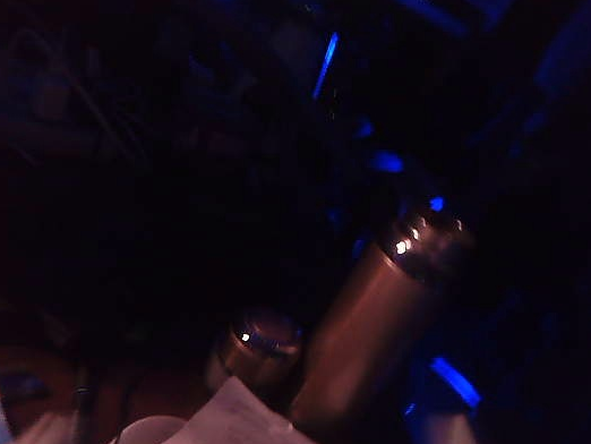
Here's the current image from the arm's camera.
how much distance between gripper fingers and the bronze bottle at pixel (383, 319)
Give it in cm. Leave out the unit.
29.9

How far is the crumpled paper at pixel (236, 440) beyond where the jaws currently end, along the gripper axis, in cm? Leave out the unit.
10.4

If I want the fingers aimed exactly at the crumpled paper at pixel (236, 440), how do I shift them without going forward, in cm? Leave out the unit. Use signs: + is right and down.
[-2.7, 14.2]

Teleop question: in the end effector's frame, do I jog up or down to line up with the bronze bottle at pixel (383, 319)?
down

